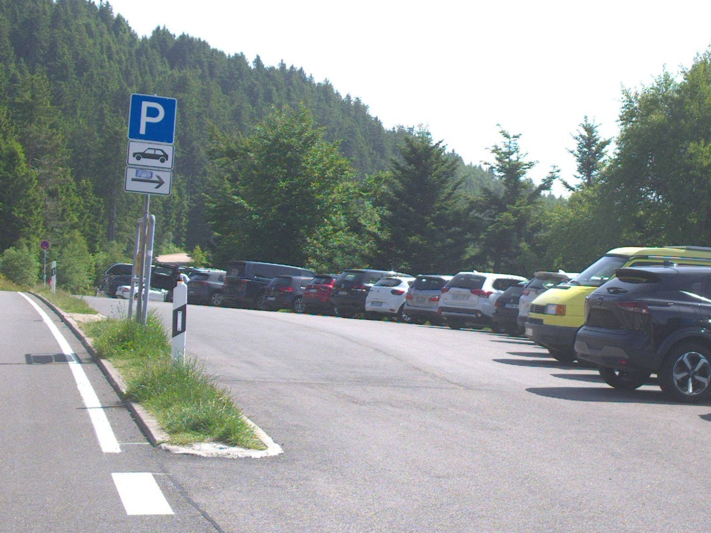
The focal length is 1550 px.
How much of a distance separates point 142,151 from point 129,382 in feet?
14.8

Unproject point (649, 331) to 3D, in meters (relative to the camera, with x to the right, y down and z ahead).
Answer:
(3.44, 0.75, 18.11)

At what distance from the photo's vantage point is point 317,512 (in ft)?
29.6

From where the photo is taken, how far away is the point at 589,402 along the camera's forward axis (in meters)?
17.5

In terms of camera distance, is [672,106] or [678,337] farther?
[672,106]

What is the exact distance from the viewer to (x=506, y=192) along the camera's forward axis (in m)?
64.1

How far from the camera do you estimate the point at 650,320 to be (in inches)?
709

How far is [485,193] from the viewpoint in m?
64.6

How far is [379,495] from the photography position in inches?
381

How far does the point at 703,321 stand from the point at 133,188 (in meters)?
7.09

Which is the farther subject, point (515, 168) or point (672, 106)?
point (515, 168)

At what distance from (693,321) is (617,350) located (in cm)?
93

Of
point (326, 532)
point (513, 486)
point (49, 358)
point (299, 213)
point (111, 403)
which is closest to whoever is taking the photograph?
point (326, 532)

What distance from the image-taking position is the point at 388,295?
165 ft

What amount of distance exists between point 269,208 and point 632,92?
28.0 metres

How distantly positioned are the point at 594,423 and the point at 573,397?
3.05 metres

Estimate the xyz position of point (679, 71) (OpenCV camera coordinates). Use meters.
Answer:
(9.75, -5.83, 46.60)

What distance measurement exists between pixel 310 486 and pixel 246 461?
1044mm

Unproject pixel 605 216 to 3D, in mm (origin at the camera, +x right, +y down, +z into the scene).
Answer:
(7964, -1565, 49278)

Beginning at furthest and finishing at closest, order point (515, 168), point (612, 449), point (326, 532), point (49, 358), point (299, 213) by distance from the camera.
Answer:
point (299, 213), point (515, 168), point (49, 358), point (612, 449), point (326, 532)

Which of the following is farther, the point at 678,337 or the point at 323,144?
the point at 323,144

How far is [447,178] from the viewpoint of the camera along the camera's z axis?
63.9 metres

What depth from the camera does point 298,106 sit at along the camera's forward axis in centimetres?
7239
